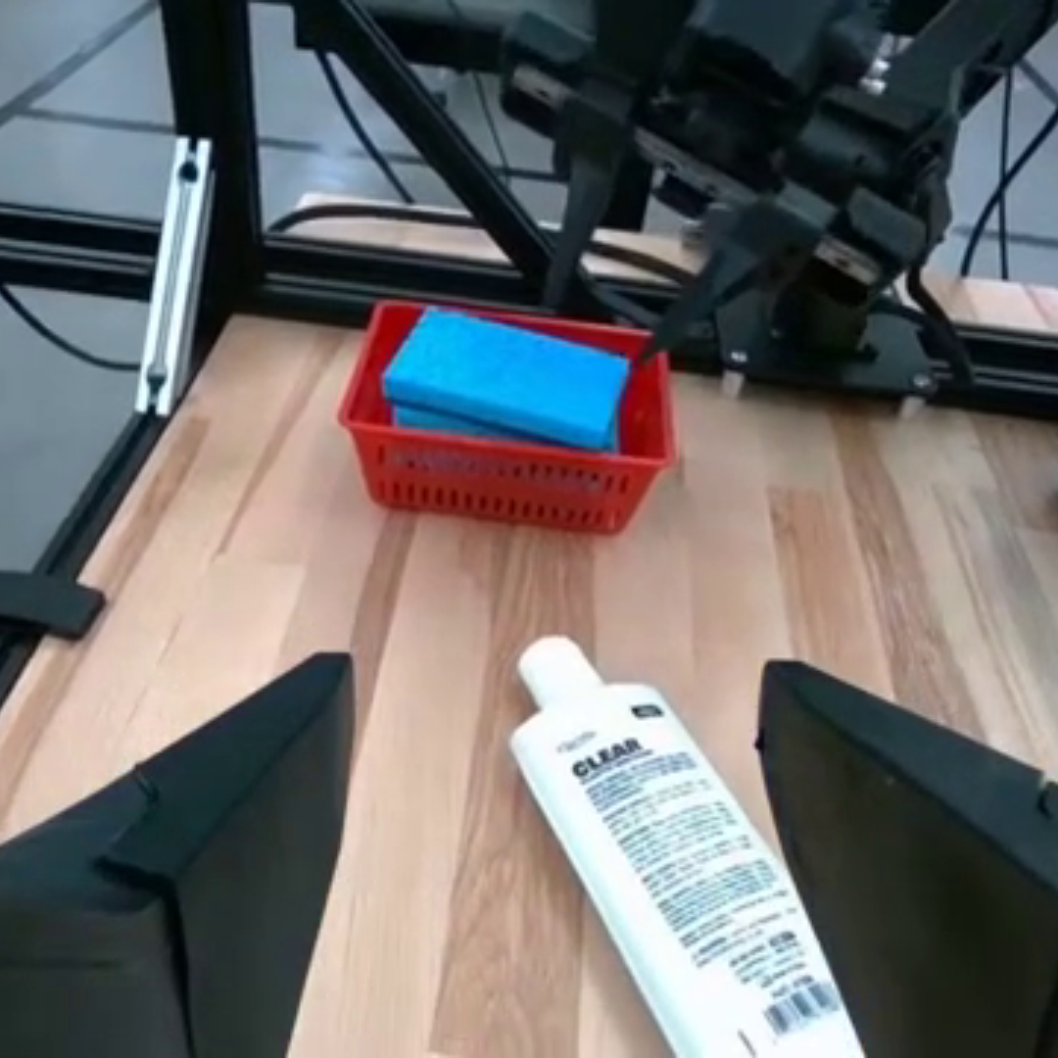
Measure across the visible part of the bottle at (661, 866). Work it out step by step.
Actual span ≈ 6.1 cm
Endpoints: (595, 903), (747, 820)
Apparent span = √((747 − 595)² + (903 − 820)²) = 173 px
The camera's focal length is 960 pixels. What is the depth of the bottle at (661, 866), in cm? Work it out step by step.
Depth = focal length × actual span / apparent span = 960 × 6.1 / 173 = 33.8 cm
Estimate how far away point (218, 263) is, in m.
0.564
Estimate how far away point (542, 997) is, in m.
0.310
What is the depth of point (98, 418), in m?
1.870
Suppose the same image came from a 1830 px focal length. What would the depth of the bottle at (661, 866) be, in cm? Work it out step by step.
Depth = focal length × actual span / apparent span = 1830 × 6.1 / 173 = 64.5 cm
